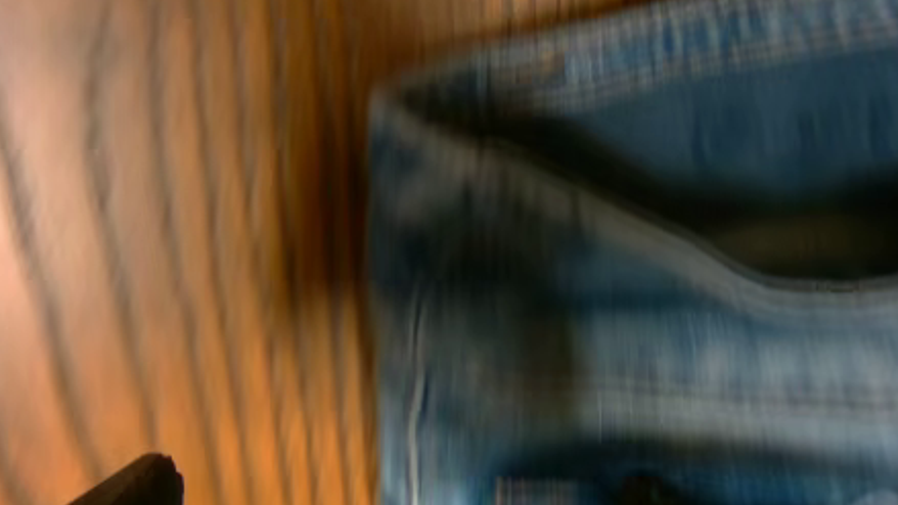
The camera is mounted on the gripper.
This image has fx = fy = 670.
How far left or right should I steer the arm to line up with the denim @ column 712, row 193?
Right by 55 millimetres

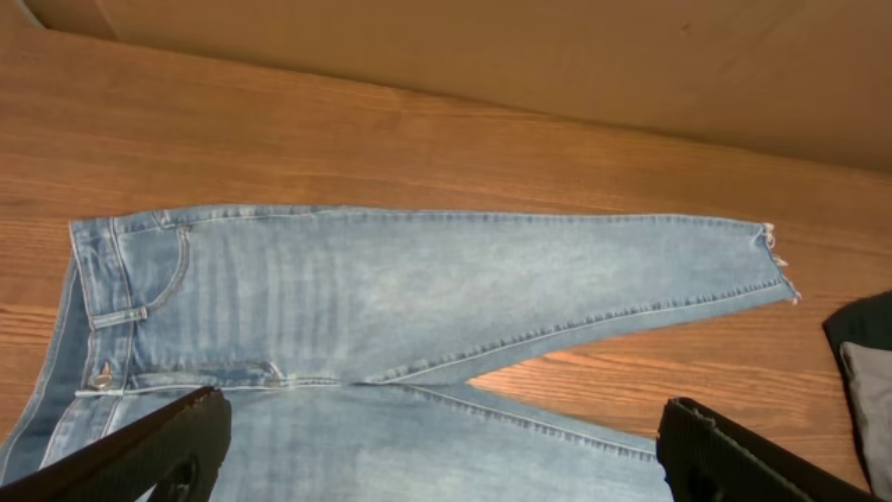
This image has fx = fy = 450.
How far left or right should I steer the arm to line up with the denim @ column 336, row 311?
Left by 128 millimetres

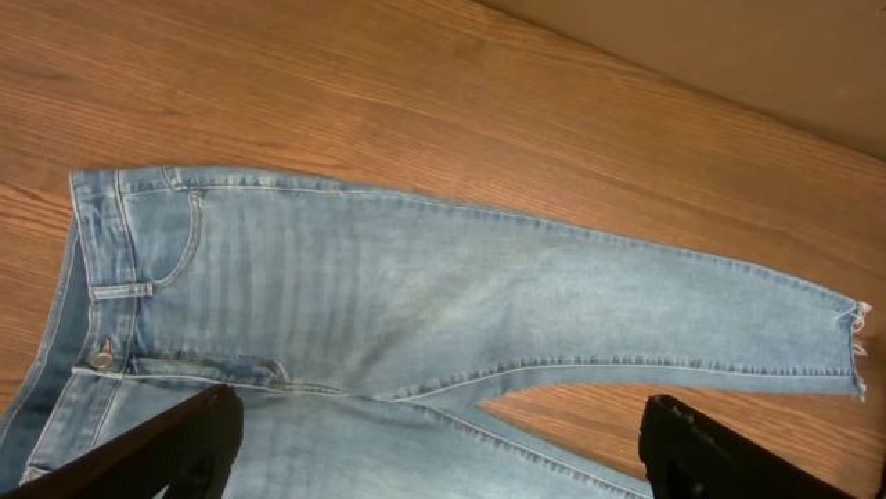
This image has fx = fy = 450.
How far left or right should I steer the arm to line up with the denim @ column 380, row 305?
Left by 68 millimetres

